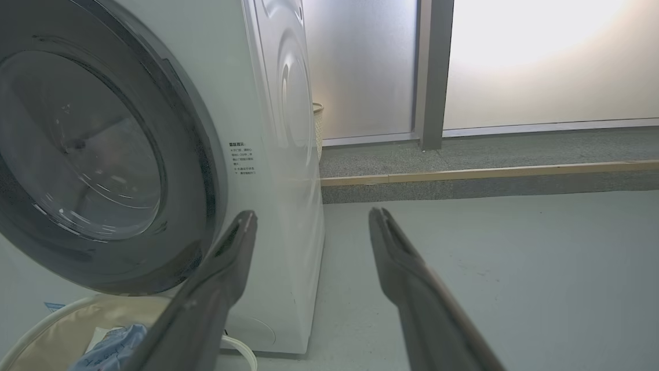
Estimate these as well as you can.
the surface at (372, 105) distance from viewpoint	1.28m
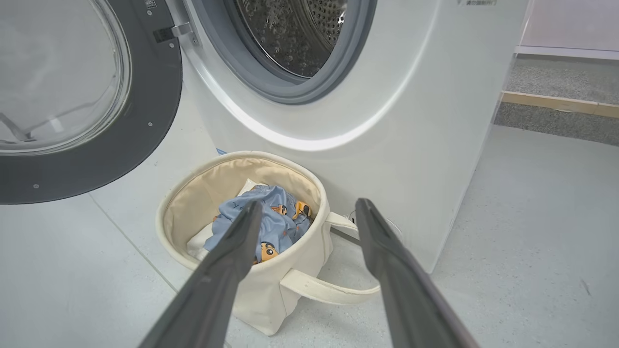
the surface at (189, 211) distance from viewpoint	0.45m
